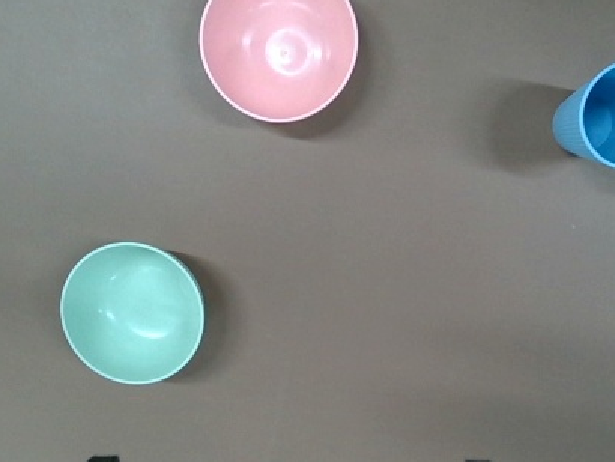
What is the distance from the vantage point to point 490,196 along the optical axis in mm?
552

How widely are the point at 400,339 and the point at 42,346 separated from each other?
37.1 cm

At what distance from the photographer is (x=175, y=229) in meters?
0.586

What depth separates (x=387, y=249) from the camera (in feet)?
1.861

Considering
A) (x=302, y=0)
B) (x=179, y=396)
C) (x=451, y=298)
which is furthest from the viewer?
(x=179, y=396)

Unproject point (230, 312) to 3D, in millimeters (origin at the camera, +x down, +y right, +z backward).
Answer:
(83, -77, -590)

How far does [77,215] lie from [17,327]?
13.7 centimetres

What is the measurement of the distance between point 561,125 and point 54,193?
1.593 feet

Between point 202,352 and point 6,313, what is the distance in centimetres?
20.8

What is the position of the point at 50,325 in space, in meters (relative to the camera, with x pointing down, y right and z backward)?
(0.099, -0.266, -0.610)

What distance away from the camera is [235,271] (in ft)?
1.918

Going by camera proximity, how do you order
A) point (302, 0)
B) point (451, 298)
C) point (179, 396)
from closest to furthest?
point (302, 0) < point (451, 298) < point (179, 396)

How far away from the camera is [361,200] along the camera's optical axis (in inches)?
22.22

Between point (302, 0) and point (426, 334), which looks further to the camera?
point (426, 334)

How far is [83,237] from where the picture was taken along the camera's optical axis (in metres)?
0.595

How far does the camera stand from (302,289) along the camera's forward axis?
0.580 metres

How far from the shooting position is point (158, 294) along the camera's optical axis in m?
0.588

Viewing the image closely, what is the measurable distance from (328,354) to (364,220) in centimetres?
14.0

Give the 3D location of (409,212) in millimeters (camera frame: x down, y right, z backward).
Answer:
(-17, 99, -561)

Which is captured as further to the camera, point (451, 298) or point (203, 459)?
point (203, 459)

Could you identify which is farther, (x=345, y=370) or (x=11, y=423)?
(x=11, y=423)

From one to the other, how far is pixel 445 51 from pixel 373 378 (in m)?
0.324

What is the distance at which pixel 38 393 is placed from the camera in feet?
2.031
